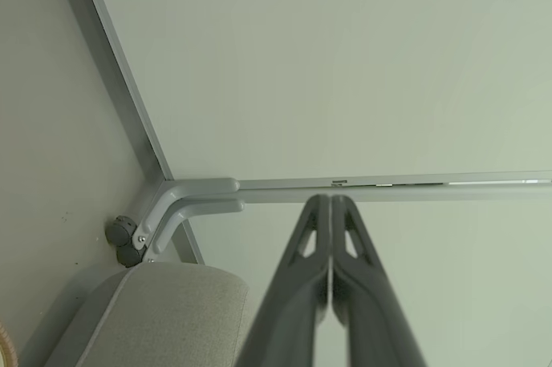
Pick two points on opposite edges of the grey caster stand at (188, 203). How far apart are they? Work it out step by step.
Physical span ≈ 29.5 cm
Edge pixels: (114, 245), (233, 179)
Span in the image = sqrt((233 - 114)^2 + (245 - 179)^2) = 136 px
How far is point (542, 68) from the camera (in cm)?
74.3
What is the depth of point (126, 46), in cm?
75.9
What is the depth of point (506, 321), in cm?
125.6
